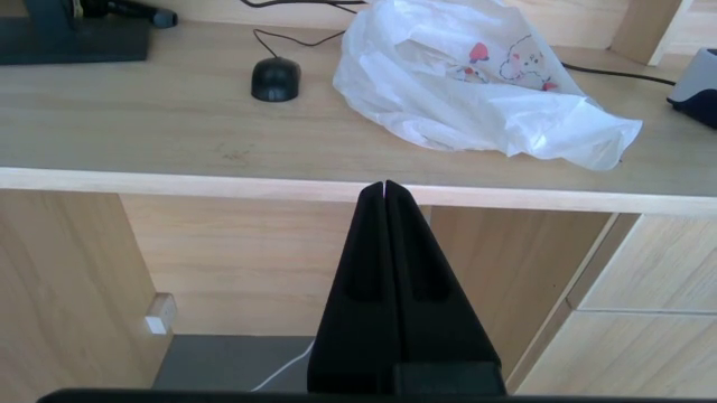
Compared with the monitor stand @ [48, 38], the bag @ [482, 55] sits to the right in the photo.
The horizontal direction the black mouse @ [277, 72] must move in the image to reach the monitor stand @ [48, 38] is left.
